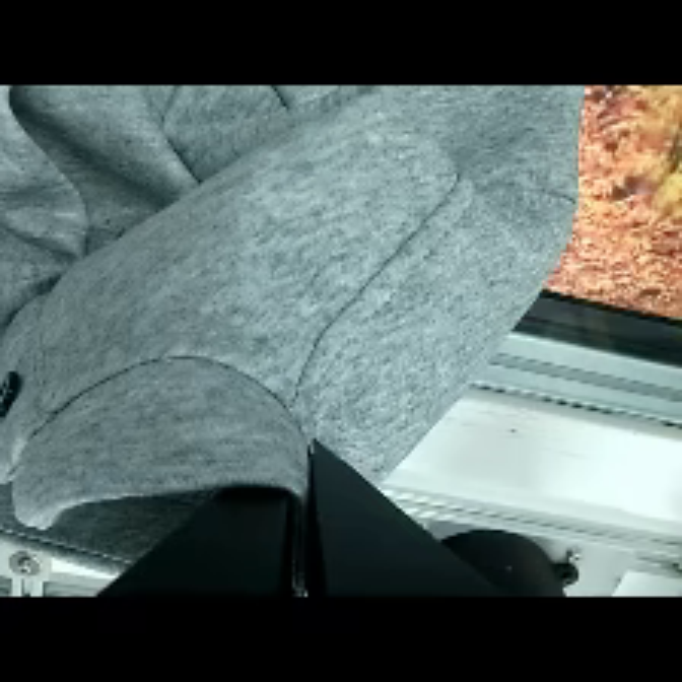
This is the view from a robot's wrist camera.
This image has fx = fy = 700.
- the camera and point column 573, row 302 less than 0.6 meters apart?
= Yes.
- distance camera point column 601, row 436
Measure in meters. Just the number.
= 0.425
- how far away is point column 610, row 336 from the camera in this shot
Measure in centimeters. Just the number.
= 40.0
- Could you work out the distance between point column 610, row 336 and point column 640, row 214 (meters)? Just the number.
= 0.071
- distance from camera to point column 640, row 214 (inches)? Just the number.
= 14.4
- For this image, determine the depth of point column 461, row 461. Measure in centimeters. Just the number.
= 43.2
